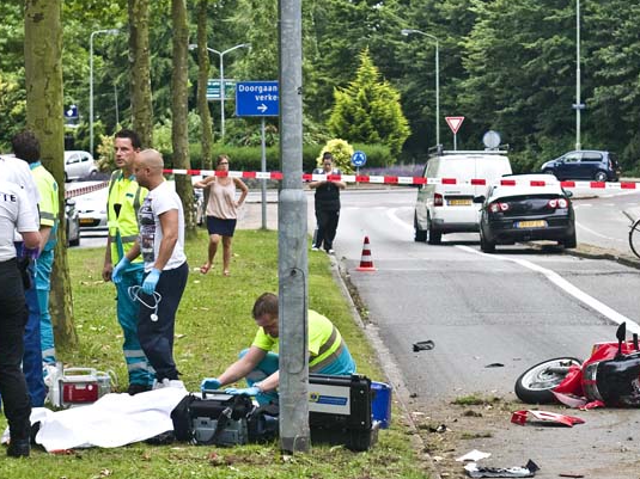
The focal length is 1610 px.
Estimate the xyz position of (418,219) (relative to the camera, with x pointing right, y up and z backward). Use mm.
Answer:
(2203, 457, -36010)

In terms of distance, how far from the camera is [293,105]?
30.3ft

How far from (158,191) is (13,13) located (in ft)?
229

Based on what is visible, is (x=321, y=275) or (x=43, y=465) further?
(x=321, y=275)

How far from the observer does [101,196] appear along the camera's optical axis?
40529mm

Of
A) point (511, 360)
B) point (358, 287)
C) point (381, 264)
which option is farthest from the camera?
point (381, 264)

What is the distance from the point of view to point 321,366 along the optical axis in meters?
10.3

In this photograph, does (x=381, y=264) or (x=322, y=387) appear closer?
(x=322, y=387)

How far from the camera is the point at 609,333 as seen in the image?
16.7m

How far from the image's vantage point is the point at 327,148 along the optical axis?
230 feet

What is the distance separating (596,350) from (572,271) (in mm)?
12259

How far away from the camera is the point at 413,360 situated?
49.4 feet

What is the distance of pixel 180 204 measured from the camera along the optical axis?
36.6 ft

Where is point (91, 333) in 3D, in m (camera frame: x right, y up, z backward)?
(-2.16, -0.89, -15.23)

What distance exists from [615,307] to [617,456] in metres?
9.49

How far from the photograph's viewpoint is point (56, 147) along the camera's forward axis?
1319cm

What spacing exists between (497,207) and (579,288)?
845 cm

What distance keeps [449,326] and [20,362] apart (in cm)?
918

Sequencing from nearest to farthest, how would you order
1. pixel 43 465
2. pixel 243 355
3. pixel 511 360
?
1. pixel 43 465
2. pixel 243 355
3. pixel 511 360

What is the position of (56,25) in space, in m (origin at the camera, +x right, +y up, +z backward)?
(-2.18, 1.78, -13.39)

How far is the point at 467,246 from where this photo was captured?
33640 mm

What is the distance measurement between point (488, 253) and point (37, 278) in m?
20.1

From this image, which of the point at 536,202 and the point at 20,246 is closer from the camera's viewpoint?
the point at 20,246
